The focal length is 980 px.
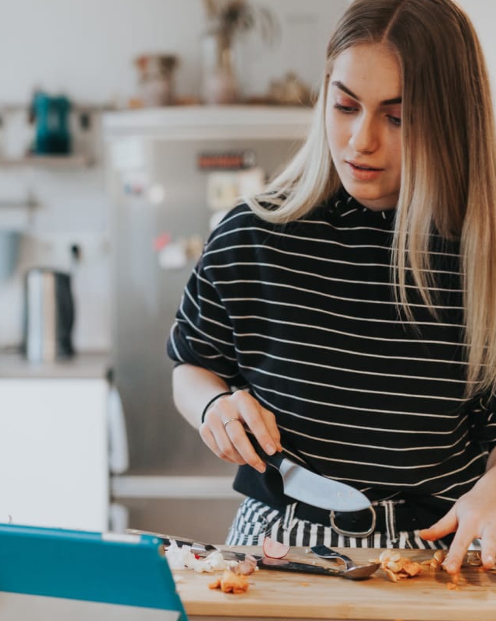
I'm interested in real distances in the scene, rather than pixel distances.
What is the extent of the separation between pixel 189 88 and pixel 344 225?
235cm

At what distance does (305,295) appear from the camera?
1.32m

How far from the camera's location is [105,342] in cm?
362

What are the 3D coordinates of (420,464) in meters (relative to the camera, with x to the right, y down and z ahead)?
(0.22, 0.20, 1.27)

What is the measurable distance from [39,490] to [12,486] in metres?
0.08

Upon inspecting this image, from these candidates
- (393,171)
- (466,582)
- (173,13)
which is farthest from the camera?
(173,13)

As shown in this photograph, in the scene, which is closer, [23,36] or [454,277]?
[454,277]

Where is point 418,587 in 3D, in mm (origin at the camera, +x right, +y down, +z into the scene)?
(181, 294, 1037)

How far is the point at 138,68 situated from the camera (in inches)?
131

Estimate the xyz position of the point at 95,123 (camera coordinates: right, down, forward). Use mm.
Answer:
(-561, -684, 3577)

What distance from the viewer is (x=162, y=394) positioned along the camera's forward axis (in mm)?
3125

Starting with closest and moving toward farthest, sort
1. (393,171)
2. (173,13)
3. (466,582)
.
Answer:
(466,582), (393,171), (173,13)

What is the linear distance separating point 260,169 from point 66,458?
3.57 feet

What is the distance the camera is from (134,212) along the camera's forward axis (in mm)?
3120

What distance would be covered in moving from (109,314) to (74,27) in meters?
1.05

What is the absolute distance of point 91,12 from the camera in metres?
3.54

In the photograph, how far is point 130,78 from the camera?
3.56 meters

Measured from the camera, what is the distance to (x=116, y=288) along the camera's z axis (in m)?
3.14

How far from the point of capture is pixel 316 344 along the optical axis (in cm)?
130

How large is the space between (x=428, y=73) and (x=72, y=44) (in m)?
2.61

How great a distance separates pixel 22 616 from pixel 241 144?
7.61 ft

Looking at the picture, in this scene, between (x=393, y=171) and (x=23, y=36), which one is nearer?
(x=393, y=171)

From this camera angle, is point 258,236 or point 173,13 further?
point 173,13
